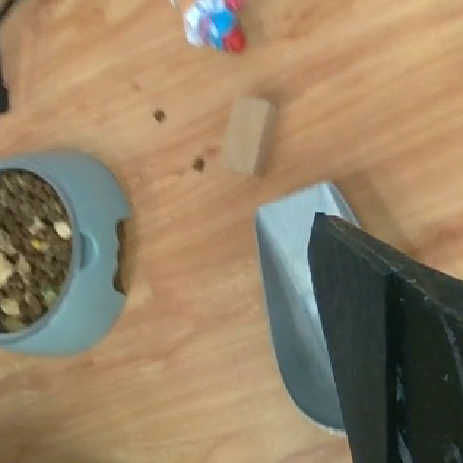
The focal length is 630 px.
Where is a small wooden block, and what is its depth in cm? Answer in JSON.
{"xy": [247, 135], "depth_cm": 41.1}
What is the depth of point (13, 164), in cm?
46.1
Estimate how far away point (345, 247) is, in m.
0.121
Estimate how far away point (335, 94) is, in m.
0.413
